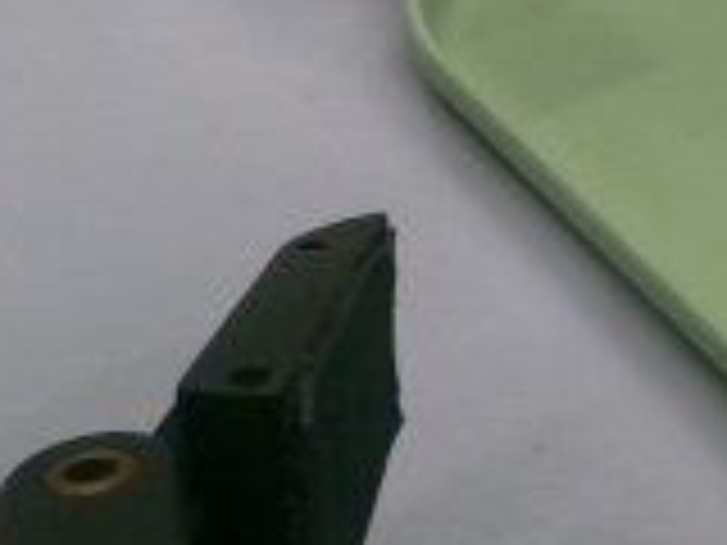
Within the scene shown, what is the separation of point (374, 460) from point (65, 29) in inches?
6.42

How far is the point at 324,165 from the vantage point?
0.20m

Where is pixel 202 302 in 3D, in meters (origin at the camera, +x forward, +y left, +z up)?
(0.186, 0.028, -0.005)

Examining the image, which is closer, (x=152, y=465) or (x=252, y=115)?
(x=152, y=465)

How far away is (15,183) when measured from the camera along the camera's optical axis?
20.3cm

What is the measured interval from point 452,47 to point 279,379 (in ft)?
0.51

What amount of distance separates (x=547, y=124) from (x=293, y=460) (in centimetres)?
14.7

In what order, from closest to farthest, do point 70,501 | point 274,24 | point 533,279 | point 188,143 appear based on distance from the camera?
point 70,501
point 533,279
point 188,143
point 274,24

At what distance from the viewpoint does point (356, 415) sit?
0.09m

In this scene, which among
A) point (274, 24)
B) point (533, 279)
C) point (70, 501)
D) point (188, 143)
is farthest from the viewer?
point (274, 24)

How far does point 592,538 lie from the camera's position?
0.16m

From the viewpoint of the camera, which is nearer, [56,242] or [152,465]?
[152,465]

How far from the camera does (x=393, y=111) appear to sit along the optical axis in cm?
21.4

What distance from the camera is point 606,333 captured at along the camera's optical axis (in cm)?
18.0

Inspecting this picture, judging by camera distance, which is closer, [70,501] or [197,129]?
[70,501]

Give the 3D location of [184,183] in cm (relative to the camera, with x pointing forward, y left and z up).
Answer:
(20.2, 3.4, 1.7)

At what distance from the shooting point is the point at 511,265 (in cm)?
18.9

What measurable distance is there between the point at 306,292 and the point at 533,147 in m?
0.11

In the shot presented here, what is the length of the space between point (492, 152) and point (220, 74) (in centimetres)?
6.1

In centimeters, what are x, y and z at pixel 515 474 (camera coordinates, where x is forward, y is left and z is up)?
(16.4, -2.6, -3.4)

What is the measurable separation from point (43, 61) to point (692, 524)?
0.531 ft

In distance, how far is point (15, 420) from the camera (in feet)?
0.57

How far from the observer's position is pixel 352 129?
21.0cm
